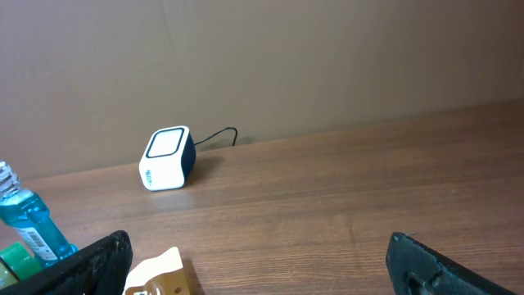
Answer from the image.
[request] If the green-lidded jar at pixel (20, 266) were packed so it is in the same image column as the white cube-shaped scanner, would that mean pushing it left?
[reply] no
[request] If someone said the white cube-shaped scanner is to the right of the green-lidded jar in this photo, would they be wrong?
[reply] no
[request] Considering only the green-lidded jar and the white cube-shaped scanner, is the green-lidded jar in the foreground or the background?
[reply] the foreground
[request] Of the statements the green-lidded jar is nearer or the white cube-shaped scanner is nearer, regarding closeness to the lens, which one holds?
[reply] the green-lidded jar is nearer
